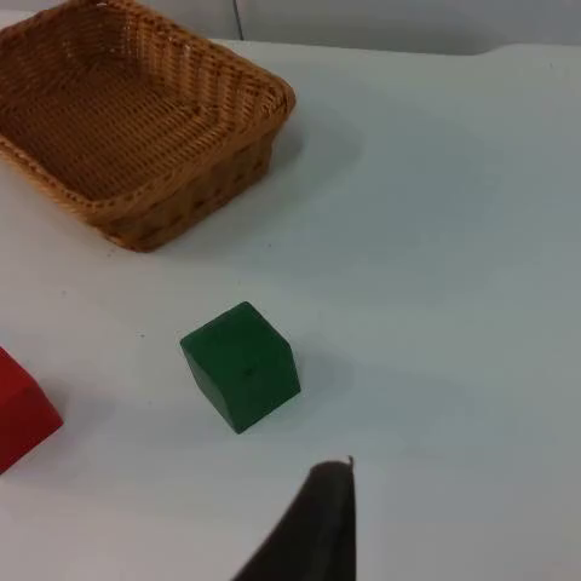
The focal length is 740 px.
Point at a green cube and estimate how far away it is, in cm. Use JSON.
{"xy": [241, 367], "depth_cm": 42.4}
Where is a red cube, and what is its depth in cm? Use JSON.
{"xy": [18, 412], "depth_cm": 43.0}
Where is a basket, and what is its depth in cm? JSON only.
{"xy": [182, 194], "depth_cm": 53.5}
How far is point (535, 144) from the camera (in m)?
0.625
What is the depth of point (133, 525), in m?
0.418
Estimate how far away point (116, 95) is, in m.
0.679
